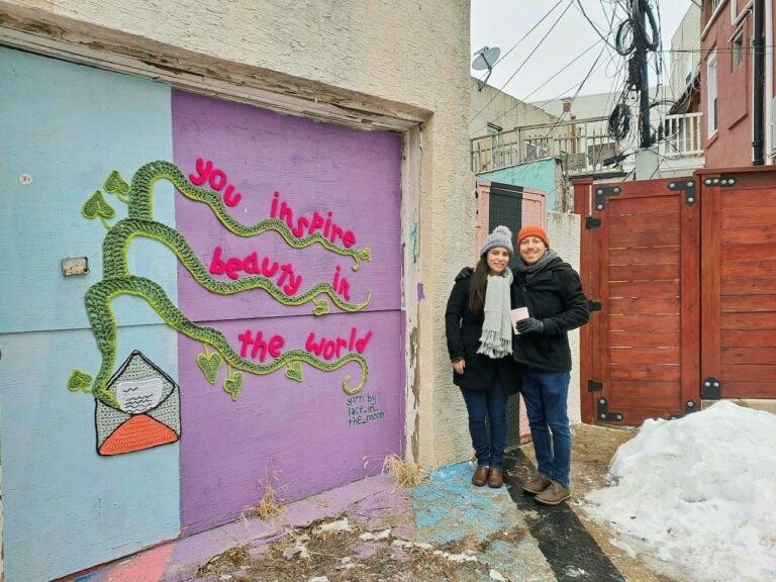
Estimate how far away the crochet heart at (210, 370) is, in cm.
292.2
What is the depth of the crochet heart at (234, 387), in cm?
302.1
